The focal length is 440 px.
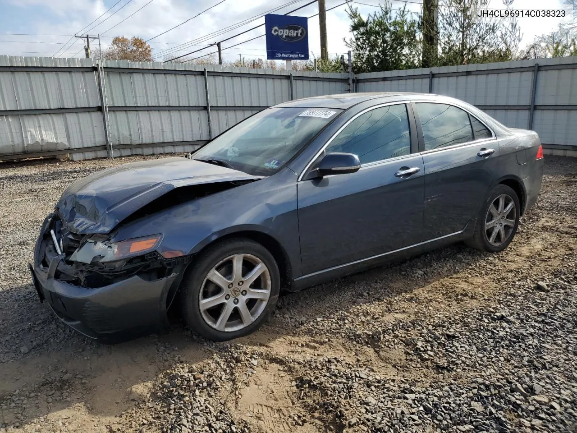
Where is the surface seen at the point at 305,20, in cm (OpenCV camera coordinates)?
(81, -917, 2069)

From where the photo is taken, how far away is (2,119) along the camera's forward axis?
10.5 metres

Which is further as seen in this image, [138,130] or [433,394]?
[138,130]

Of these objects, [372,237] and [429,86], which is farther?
[429,86]

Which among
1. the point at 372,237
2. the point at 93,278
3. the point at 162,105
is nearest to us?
the point at 93,278

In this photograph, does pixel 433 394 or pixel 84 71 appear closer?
pixel 433 394

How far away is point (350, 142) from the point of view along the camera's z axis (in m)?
3.53

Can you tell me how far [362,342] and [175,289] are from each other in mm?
1302

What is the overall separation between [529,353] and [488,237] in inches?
73.6

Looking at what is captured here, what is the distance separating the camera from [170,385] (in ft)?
8.51

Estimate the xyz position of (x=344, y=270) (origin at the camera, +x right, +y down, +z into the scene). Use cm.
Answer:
(44, 43, 349)

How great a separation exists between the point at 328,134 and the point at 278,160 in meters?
0.44

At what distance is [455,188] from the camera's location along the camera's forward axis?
4.01 m

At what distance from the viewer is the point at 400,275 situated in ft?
13.5

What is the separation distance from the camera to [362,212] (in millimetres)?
3447

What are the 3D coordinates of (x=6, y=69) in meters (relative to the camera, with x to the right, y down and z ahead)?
(-6.60, -3.43, 10.34)

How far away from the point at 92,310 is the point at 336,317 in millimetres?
1726

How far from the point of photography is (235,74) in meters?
13.9

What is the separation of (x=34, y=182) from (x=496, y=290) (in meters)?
8.74

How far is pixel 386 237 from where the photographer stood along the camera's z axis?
3645mm

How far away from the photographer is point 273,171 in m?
3.27

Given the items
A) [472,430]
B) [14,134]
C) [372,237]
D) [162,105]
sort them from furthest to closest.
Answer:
1. [162,105]
2. [14,134]
3. [372,237]
4. [472,430]

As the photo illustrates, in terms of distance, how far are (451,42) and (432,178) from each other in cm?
1367
